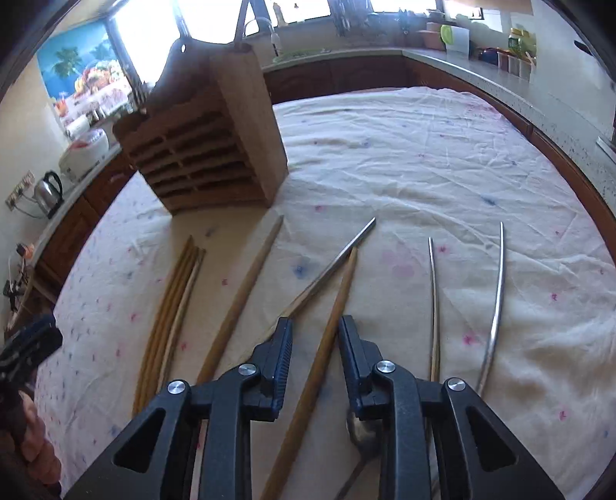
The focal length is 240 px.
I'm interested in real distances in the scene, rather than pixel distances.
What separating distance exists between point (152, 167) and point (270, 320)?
195 millimetres

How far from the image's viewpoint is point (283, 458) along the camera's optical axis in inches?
3.50

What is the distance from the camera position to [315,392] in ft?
0.357

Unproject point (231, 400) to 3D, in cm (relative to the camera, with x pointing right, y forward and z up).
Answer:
(-2.5, 6.2, -4.2)

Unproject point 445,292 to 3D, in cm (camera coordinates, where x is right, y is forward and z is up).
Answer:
(7.8, 12.4, -1.7)

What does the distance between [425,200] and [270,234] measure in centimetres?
12.6

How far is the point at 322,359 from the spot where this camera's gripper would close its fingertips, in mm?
18

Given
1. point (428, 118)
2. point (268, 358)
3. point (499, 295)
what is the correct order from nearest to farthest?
point (268, 358), point (499, 295), point (428, 118)

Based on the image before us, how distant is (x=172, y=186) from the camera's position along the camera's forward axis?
0.204 metres

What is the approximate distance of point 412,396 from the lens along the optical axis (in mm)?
61

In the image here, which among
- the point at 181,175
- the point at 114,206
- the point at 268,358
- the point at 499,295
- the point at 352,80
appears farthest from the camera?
the point at 352,80

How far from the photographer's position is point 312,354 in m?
0.122

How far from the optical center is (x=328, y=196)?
194 millimetres

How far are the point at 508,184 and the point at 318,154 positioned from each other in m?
0.204

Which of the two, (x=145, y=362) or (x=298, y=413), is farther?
(x=145, y=362)

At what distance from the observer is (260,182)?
18.6 cm

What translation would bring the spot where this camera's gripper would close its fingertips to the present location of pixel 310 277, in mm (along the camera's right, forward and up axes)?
(-3, 22, 28)

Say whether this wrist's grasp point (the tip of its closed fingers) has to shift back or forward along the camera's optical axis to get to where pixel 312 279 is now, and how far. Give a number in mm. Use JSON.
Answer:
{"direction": "forward", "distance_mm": 21}

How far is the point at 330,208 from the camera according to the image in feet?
0.607

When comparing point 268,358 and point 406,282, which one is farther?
point 406,282

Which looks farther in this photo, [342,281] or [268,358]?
[342,281]

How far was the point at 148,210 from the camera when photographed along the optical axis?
274 millimetres

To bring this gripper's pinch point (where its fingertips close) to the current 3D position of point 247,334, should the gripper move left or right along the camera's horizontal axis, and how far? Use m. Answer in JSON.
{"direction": "left", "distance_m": 0.041}

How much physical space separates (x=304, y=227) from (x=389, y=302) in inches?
3.37

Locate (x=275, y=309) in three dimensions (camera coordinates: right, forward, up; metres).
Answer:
(-0.023, 0.143, -0.028)

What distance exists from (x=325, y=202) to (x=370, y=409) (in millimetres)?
160

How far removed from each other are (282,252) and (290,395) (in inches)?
3.82
